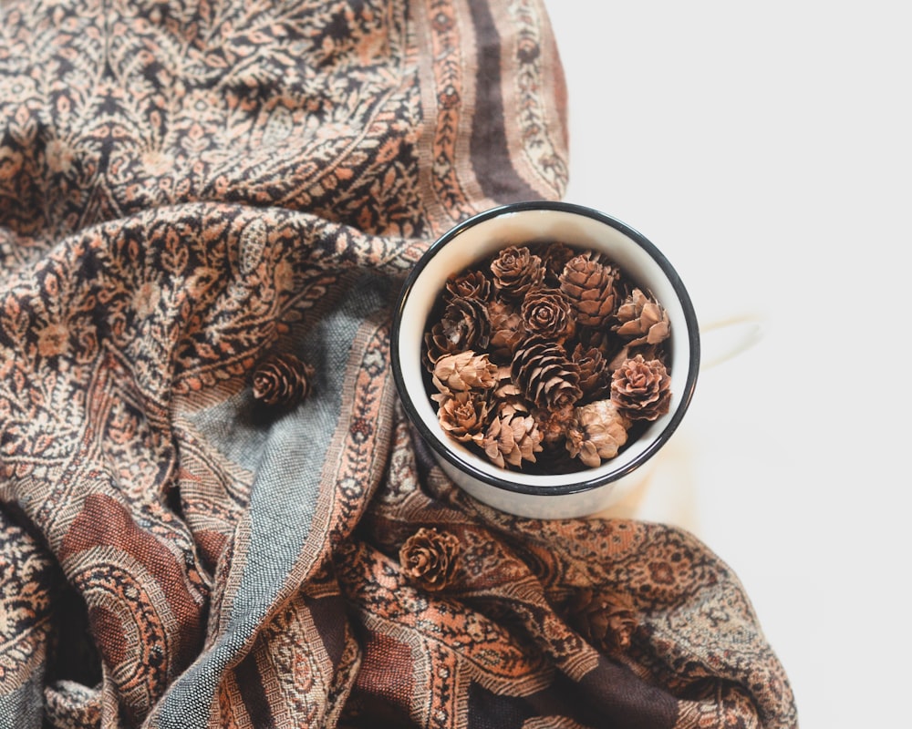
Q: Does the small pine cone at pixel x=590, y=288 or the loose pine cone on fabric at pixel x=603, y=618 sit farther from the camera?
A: The loose pine cone on fabric
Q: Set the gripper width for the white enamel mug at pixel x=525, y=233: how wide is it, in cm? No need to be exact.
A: Approximately 9 cm
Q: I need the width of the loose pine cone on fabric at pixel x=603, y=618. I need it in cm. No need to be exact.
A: Approximately 2 cm
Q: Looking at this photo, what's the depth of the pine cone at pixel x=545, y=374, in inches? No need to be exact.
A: Approximately 14 in
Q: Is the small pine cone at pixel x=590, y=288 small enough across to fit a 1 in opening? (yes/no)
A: Yes
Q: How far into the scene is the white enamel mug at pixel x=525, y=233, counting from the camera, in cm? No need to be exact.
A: Approximately 37 cm
